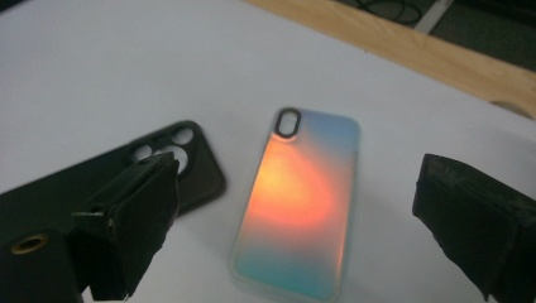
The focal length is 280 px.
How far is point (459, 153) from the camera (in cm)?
22.6
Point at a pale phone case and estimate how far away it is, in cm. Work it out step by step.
Position in the image: (297, 202)
Endpoints: (250, 195), (350, 212)
Apparent size = √((350 − 250)² + (212 − 195)²) = 101 px
Real size ≈ 7.5 cm
Depth = focal length × real size / apparent size = 280 × 7.5 / 101 = 20.8 cm
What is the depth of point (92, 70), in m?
0.284
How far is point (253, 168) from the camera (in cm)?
22.2
